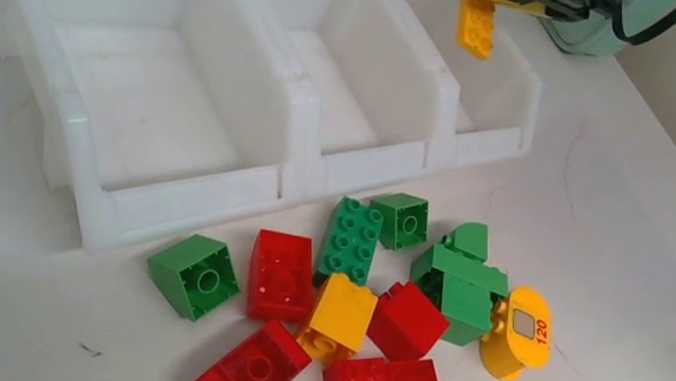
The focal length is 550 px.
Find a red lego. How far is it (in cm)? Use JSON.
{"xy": [258, 369], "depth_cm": 27.5}
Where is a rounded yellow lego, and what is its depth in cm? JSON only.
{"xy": [517, 345], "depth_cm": 36.5}
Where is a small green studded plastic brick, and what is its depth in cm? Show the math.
Location: (193, 273)
Endpoints: (179, 242), (212, 309)
Size in pixels = sqrt((212 - 179)^2 + (309 - 242)^2) = 75 px
Real size ≈ 4.0 cm
Distance = focal length * real size / size in pixels = 550 * 4.0 / 75 = 29.3 cm
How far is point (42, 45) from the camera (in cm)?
23.9
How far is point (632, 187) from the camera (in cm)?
62.4
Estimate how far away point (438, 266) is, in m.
0.362
